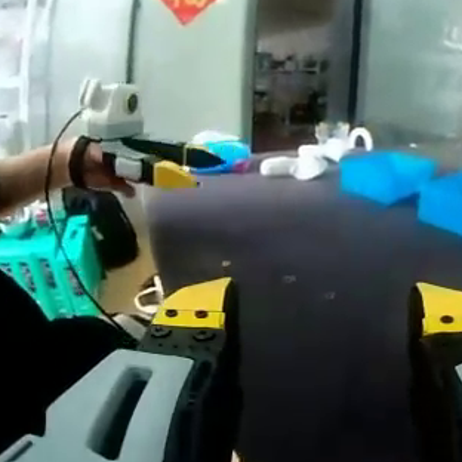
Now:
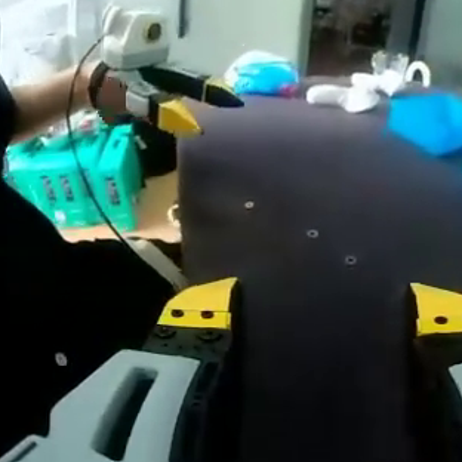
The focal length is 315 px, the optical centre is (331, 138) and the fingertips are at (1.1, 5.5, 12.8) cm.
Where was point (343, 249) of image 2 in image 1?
[321, 288]
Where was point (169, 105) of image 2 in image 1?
[163, 164]
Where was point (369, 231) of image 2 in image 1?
[343, 272]
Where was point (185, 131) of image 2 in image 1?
[180, 187]
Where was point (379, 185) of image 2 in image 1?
[342, 234]
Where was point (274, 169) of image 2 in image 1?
[243, 231]
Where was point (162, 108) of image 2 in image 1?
[157, 168]
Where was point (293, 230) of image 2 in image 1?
[271, 276]
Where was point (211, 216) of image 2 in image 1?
[189, 272]
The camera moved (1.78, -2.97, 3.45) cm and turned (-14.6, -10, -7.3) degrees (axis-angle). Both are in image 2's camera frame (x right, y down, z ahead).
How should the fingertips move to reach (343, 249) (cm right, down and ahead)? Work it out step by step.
In image 1: (321, 288)
Lens distortion: too large to triangulate
Estimated depth: about 27.5 cm
Right of the camera: about 1.1 cm
Down from the camera: about 10.1 cm
Offset = (right, down, depth) - fingertips = (1.1, 10.1, 27.5) - (1.1, 5.5, 12.8) = (0.0, 4.6, 14.7) cm
Between the fingers? no
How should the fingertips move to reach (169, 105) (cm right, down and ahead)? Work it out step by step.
In image 1: (163, 164)
Lens distortion: too large to triangulate
Estimated depth: about 27.2 cm
Right of the camera: about -15.5 cm
Down from the camera: about -3.2 cm
Offset = (right, down, depth) - fingertips = (-15.5, -3.2, 27.2) - (1.1, 5.5, 12.8) = (-16.6, -8.7, 14.4) cm
Between the fingers? no
